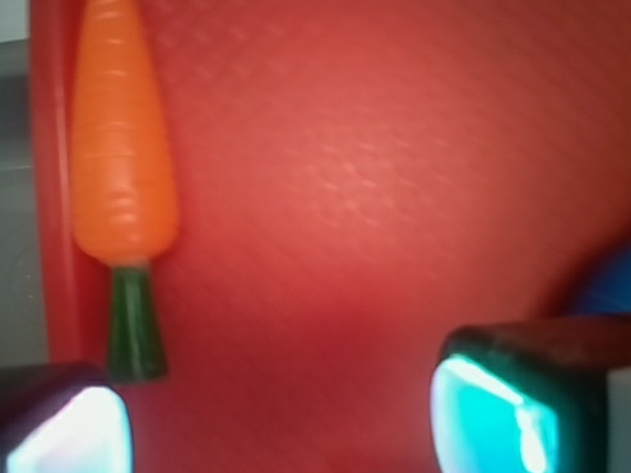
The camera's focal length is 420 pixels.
Check whether the camera can see a carrot. True or false?

True.

